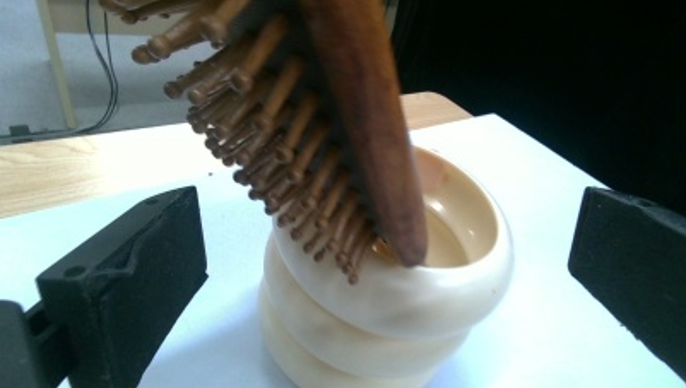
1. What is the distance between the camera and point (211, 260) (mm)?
About 224 millimeters.
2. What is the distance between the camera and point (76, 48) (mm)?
About 1178 millimeters.
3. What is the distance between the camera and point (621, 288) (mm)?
About 80 millimeters.
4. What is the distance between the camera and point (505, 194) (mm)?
About 359 millimeters.
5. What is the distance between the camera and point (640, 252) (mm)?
About 75 millimeters.
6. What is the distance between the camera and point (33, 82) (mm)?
About 1417 millimeters.
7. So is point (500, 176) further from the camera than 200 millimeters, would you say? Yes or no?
yes
